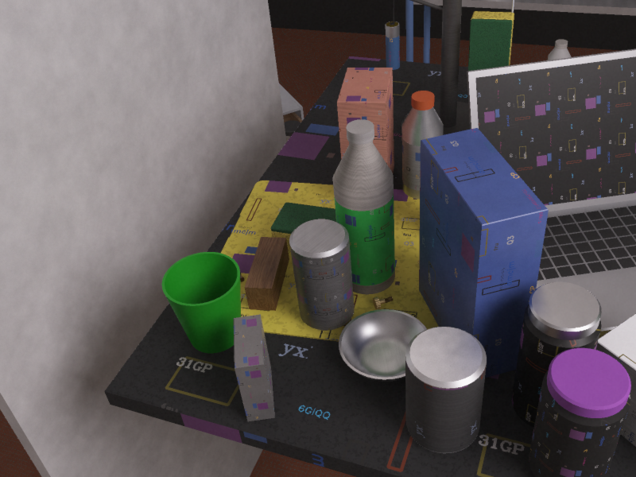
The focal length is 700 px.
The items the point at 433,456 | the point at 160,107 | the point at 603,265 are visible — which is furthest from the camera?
the point at 160,107

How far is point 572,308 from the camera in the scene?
62.6 centimetres

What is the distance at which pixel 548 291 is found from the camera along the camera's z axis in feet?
2.12

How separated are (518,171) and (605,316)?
0.23 m

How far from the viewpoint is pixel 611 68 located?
0.90m

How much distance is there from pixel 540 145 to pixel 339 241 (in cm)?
33.1

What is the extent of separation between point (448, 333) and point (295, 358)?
20.8 cm

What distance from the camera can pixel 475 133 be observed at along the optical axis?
0.73m

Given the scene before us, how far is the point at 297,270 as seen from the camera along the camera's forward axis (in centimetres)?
78.2

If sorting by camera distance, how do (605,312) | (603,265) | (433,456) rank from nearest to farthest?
(433,456) < (605,312) < (603,265)

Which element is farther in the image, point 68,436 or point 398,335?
point 68,436

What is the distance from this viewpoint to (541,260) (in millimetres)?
873

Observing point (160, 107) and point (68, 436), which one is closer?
point (68, 436)

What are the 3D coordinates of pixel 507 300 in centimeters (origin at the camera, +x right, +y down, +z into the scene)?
(18.5, 6.1, 68.8)

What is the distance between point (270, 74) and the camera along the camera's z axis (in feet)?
4.77

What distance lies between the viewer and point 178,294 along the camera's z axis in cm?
81.5

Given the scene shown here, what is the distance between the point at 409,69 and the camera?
131.9cm

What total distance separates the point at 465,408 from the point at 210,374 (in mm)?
297

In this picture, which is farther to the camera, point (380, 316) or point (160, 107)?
point (160, 107)

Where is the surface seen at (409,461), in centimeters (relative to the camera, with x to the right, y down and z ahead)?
(8.9, 21.9, 69.2)

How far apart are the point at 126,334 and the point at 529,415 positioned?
0.66 meters

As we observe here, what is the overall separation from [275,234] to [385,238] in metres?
0.17

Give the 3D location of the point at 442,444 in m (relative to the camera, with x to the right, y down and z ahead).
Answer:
(0.120, 0.199, 0.681)
